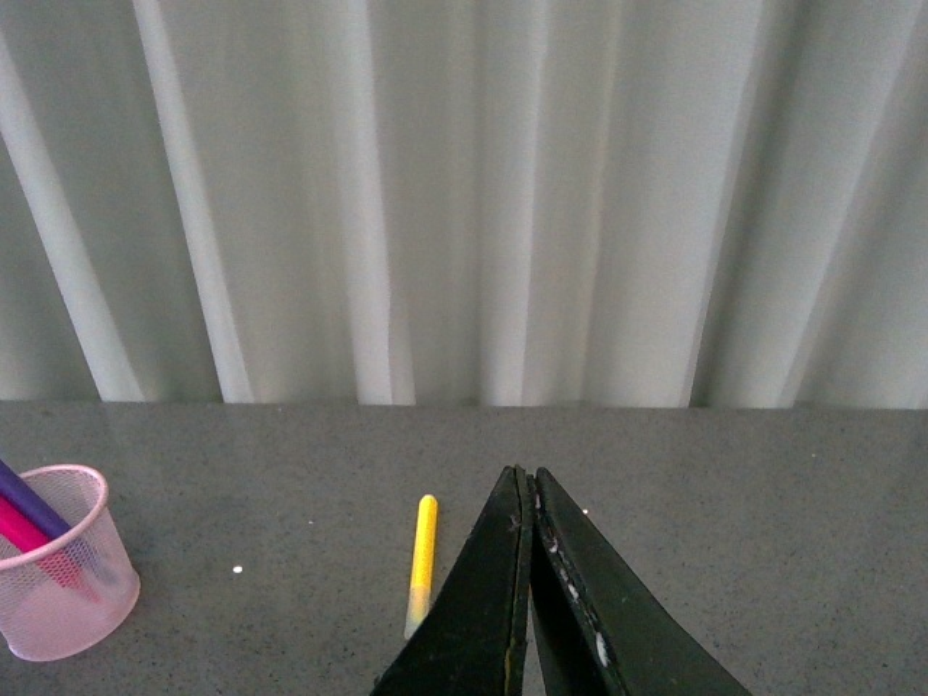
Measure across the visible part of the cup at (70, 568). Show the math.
Physical span ~ 12.5 cm
Opposite edges: (70, 464), (70, 654)
Apparent span = 654 - 464 = 190 px
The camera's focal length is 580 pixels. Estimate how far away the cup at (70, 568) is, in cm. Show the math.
Depth = focal length * physical span / apparent span = 580 * 12.5 / 190 = 38.2 cm
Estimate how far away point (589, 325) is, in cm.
64.9
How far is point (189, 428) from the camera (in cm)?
61.3
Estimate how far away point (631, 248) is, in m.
0.58
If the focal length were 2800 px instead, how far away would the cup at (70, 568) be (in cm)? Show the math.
Depth = focal length * physical span / apparent span = 2800 * 12.5 / 190 = 184.2 cm
